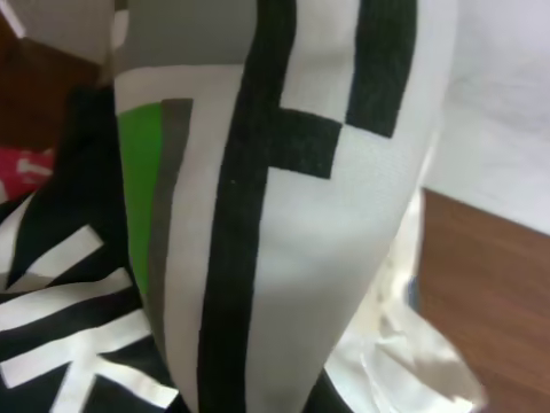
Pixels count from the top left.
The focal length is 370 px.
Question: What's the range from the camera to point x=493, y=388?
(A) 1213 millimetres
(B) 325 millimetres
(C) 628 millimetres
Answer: (B)

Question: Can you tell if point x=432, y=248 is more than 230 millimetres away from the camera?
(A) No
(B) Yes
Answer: (B)

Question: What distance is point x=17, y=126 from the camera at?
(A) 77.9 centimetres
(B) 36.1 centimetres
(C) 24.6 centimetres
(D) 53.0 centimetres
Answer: (B)

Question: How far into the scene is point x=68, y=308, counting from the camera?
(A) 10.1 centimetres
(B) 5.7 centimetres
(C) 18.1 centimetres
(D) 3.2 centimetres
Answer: (C)

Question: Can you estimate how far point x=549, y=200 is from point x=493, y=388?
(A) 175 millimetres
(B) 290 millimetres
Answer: (A)

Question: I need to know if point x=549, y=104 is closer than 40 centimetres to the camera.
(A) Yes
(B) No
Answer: (A)

